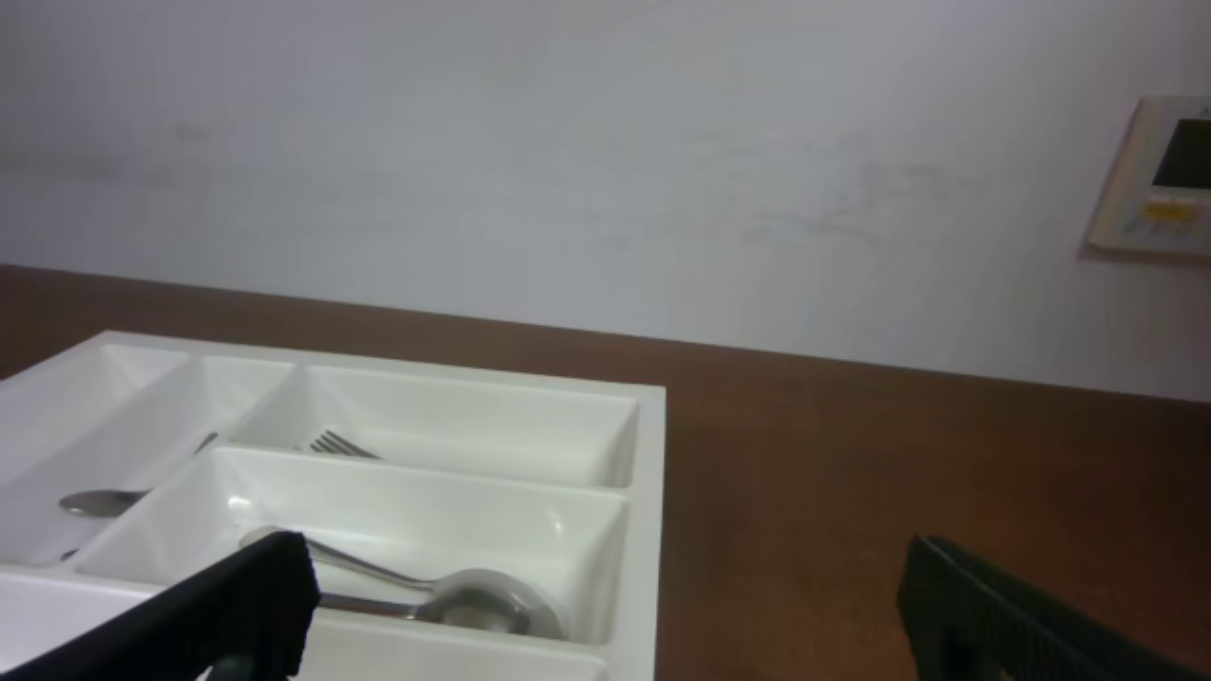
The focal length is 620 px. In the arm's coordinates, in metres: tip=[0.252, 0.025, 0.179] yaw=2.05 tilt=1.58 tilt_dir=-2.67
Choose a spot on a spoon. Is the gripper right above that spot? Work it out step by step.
Spoon: pixel (481, 598)
Going straight down, the gripper lands: below the picture
Offset right in the picture ≈ -0.049 m
Offset up in the picture ≈ 0.156 m
Picture right, in the arm's axes = (cos(yaw), sin(yaw)) = (cos(2.05), sin(2.05)) = (-0.461, 0.887)
Picture up, in the arm's axes = (-sin(yaw), cos(yaw)) = (-0.887, -0.461)
Move = offset right × picture right + offset up × picture up = -0.049 × (-0.461, 0.887) + 0.156 × (-0.887, -0.461) = (-0.116, -0.115) m
Target = tip + move = (0.252, 0.025) + (-0.116, -0.115) = (0.136, -0.090) m
Length of the move = √((-0.116)² + (-0.115)²) = 0.163 m
Lined up (within 0.02 m)? 0.163 ≥ 0.02, so no
